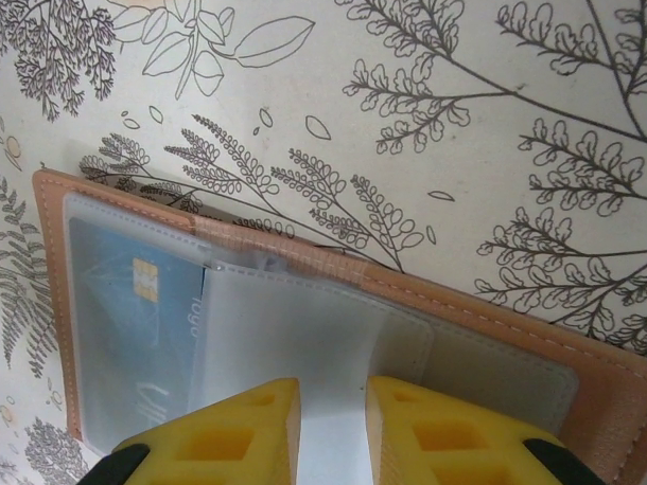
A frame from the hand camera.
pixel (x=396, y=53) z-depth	7.6 cm
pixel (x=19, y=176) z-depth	14.5 cm
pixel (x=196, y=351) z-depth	11.2 cm
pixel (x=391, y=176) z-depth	8.2 cm
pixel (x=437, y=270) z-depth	8.3 cm
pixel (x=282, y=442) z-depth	6.5 cm
